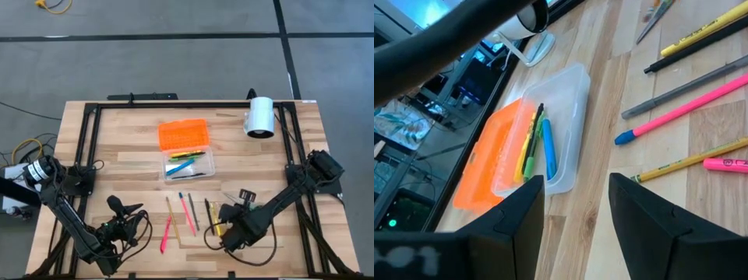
- z offset the lid near <487, 158> from pixel <599, 241>: 25.9 centimeters.
- the lid near <487, 158> → pixel <469, 117> length: 334.2 centimeters.
- shallower of pixel <656, 26> and pixel <588, 212>: Pixel <588, 212>.
- dist pixel <719, 138> to pixel <599, 241>: 14.5 centimeters.
